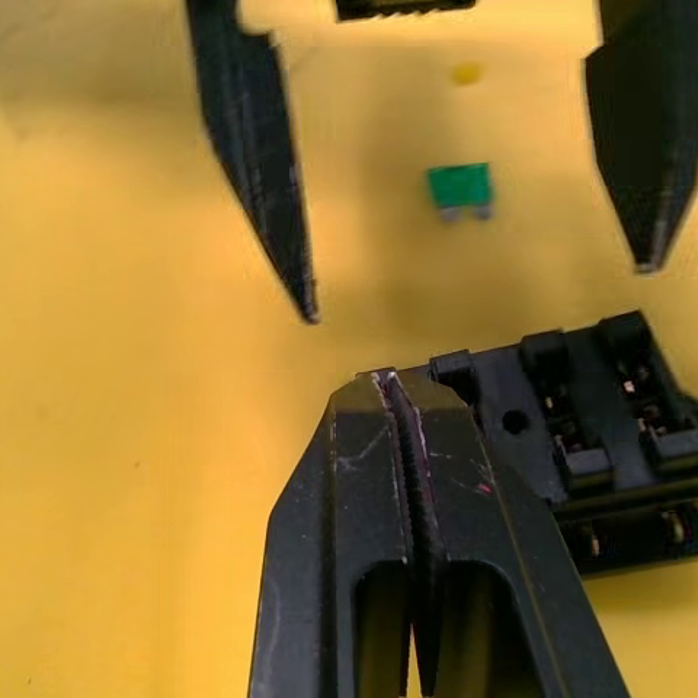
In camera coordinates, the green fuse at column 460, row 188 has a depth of 16.2 cm.
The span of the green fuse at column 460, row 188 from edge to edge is 1.7 cm.
